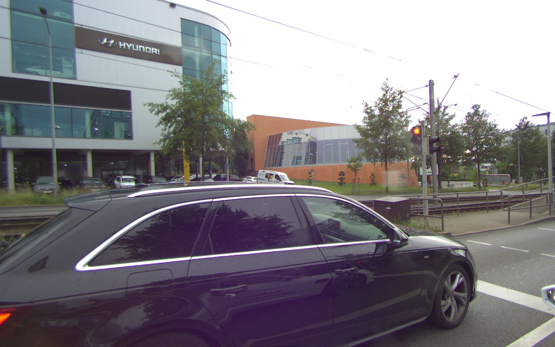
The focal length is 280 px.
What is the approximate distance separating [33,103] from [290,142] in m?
41.5

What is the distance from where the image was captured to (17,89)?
25.9 meters

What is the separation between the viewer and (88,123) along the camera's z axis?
2906 cm

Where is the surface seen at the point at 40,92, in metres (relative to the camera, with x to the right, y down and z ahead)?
(-22.56, -7.54, 26.82)

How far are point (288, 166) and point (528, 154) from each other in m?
48.9

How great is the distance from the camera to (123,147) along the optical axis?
3657 cm

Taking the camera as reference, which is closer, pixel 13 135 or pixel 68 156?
pixel 13 135

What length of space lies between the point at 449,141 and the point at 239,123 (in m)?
32.2

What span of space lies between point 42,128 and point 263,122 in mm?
42732

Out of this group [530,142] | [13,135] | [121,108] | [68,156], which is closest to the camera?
[13,135]

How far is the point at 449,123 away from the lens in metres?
42.7

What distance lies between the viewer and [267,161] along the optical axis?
64.9 meters

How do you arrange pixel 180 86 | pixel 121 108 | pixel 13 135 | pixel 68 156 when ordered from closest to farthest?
pixel 180 86
pixel 13 135
pixel 121 108
pixel 68 156

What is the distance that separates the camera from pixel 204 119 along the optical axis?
2631 cm

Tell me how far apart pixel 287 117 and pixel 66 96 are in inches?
1866

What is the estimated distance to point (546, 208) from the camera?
474 inches

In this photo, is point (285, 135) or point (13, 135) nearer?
point (13, 135)

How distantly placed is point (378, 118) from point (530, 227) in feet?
91.6

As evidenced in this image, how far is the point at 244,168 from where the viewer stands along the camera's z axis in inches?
2420

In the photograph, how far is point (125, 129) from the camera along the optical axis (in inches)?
1216

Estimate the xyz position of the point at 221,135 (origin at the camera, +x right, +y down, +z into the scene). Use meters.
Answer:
(-4.85, -3.20, 23.65)

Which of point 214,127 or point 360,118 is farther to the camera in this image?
point 360,118

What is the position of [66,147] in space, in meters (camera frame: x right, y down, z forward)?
(-25.03, -3.23, 33.50)
